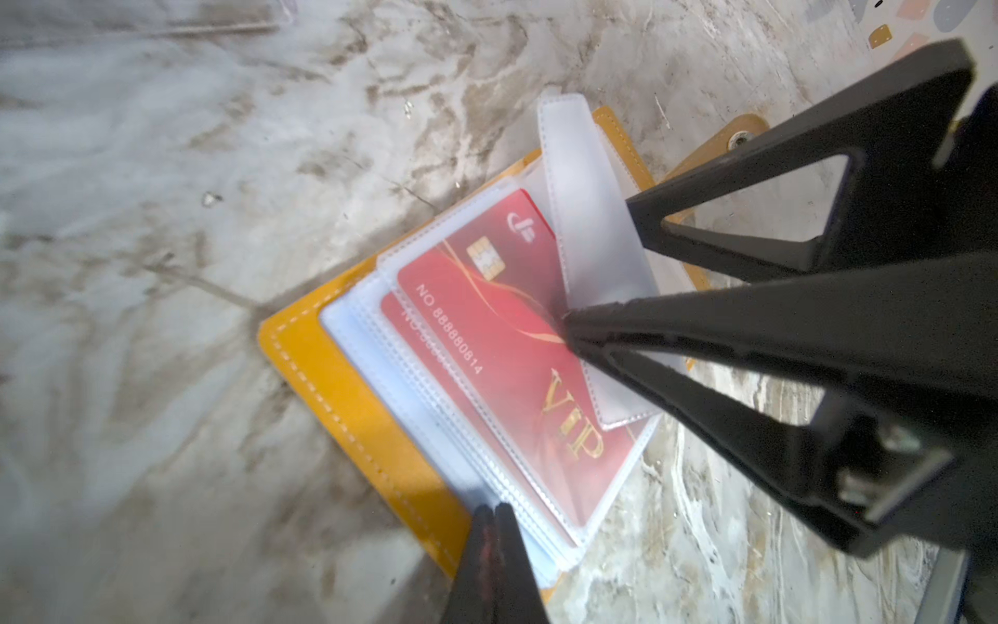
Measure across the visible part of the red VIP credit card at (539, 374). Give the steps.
Physical span ≈ 8.4 cm
Opposite edges: (445, 239), (613, 479)
Span in pixels = √((613 − 445)² + (479 − 239)²) = 293 px
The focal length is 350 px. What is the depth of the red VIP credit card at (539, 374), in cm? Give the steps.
Distance from the camera = focal length × physical span ÷ span in pixels = 350 × 8.4 ÷ 293 = 10.0 cm
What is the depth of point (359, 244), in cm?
10.1
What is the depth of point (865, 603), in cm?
18.7
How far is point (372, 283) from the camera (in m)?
0.088
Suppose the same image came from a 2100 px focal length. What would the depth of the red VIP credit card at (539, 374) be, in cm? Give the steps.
Distance from the camera = focal length × physical span ÷ span in pixels = 2100 × 8.4 ÷ 293 = 60.2 cm
